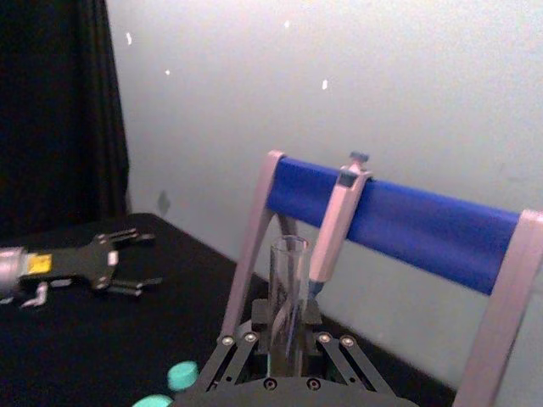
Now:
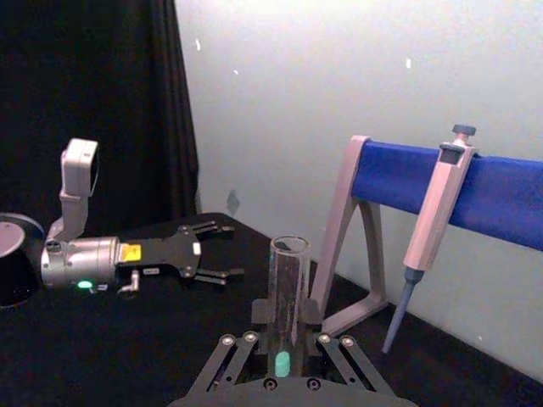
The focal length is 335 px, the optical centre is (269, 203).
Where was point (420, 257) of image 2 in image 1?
[319, 271]
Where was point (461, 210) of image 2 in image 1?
[355, 228]
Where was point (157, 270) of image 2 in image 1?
[67, 282]
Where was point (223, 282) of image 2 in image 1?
[138, 293]
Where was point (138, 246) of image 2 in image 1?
[47, 257]
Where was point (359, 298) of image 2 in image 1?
hidden
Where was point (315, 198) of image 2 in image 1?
[242, 204]
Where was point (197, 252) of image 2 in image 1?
[112, 262]
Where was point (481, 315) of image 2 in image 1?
[382, 317]
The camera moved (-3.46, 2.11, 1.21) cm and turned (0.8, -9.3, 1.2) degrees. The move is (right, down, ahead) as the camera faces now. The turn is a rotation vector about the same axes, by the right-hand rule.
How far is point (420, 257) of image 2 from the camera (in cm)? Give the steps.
Match in image 1: (319, 271)
Lens distortion: small
Without the rotation = (319, 271) rotated by (-0.8, 9.3, -1.2) degrees = (378, 277)
Shift in x = 378 - 420 = -42 px
Pixels from centre = 378 - 269 = 109 px
Depth = (focal length * move right - pixels from centre * move ahead) / shift = (335 * (-3.46) - 109 * 1.21) / (-42) = (-1159.1 - 131.89) / (-42) = -1290.99 / (-42) = 30.7 cm
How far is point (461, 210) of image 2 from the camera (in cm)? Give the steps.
Match in image 1: (355, 228)
Lens distortion: small
Without the rotation = (355, 228) rotated by (-0.8, 9.3, -1.2) degrees = (417, 232)
Shift in x = 417 - 461 = -44 px
Pixels from centre = 417 - 269 = 148 px
Depth = (focal length * move right - pixels from centre * move ahead) / shift = (335 * (-3.46) - 148 * 1.21) / (-44) = (-1159.1 - 179.08) / (-44) = -1338.18 / (-44) = 30.4 cm
